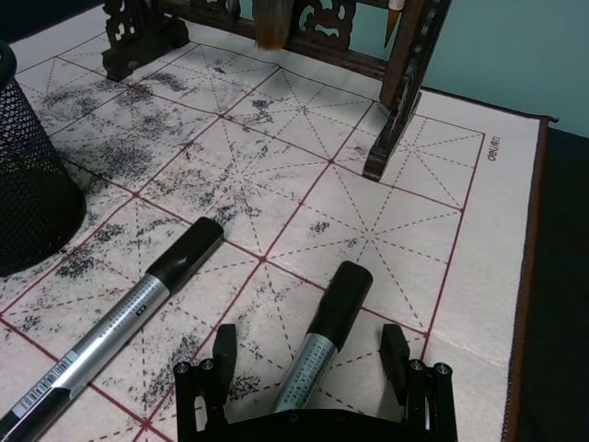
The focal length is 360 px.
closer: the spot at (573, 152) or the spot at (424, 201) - The spot at (424, 201).
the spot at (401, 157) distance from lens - 28.3 centimeters.
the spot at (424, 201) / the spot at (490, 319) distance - 8.9 centimeters.
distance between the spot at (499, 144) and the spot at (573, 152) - 6.1 centimeters.
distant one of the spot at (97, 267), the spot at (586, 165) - The spot at (586, 165).
